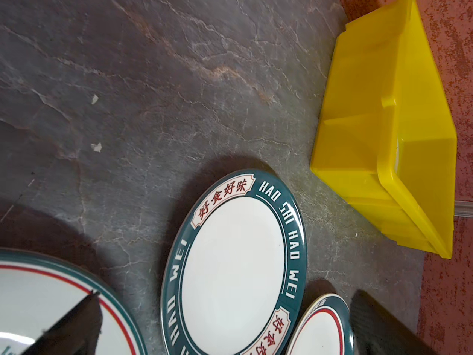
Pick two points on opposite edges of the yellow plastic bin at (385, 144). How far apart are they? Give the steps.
Actual size ≈ 33.9 cm
Opposite edges: (380, 231), (389, 4)
Size in the image = √((389 − 380)² + (231 − 4)²) = 227 px
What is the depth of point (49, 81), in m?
0.151
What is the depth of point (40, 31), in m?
0.148
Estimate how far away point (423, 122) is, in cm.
51.3
